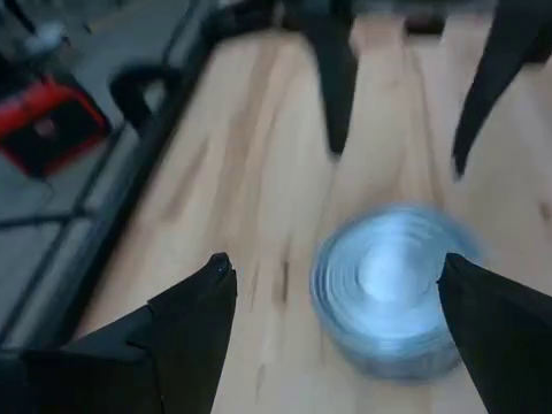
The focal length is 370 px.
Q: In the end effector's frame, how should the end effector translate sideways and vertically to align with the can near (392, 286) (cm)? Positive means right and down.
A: 3.2, 3.9
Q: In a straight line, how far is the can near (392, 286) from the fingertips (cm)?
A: 7.7
